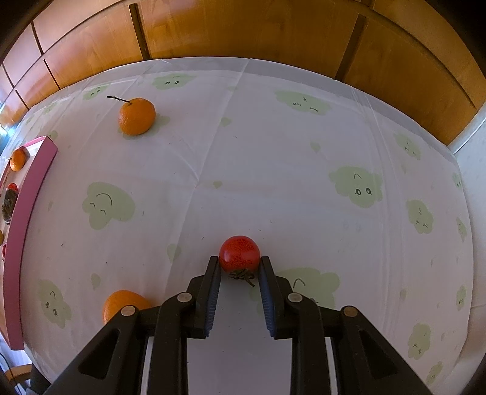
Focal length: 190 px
Q1. Which sits closer to the frame's right border: the small red tomato seen at (240,252) or the stemmed mandarin seen at (137,116)?
A1. the small red tomato

Q2. If the camera photo were rotated 360 degrees, which side of the stemmed mandarin seen at (137,116) would the small red tomato seen at (240,252) appear on: right or left?
A2. right

